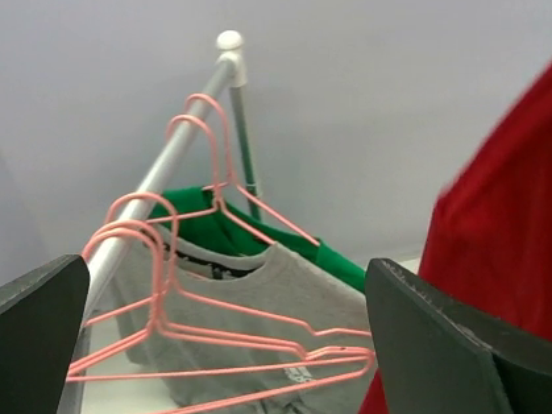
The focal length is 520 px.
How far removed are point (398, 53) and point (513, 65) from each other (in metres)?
0.187

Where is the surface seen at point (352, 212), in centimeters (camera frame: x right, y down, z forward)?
(13.3, 1.0, 91.5)

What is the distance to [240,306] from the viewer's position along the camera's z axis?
1.925ft

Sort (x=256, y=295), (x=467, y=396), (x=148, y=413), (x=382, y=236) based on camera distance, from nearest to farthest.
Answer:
(x=467, y=396) < (x=256, y=295) < (x=148, y=413) < (x=382, y=236)

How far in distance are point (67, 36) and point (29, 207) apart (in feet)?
0.945

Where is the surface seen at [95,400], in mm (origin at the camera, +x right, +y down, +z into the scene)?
(-281, 301, 782)

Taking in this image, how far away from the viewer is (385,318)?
129 millimetres

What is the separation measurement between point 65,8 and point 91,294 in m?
0.457

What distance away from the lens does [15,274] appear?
2.313 ft

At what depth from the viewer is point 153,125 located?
742mm

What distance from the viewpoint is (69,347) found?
13.5 centimetres

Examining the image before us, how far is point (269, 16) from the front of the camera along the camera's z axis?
68.0 centimetres

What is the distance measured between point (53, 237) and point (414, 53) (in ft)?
2.070

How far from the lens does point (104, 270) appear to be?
33.2 cm

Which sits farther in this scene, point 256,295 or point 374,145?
point 374,145

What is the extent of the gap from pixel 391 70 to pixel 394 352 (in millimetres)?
696

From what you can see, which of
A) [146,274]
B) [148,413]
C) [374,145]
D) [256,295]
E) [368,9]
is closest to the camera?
[256,295]

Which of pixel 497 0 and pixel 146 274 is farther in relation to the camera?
pixel 497 0

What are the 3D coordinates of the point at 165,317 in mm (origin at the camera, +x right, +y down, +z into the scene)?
(-145, 143, 663)

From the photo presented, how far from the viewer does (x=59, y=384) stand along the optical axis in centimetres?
12.8

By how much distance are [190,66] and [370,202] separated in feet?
1.297

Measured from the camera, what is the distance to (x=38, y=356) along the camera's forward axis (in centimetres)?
11.5

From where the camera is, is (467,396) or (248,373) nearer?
(467,396)
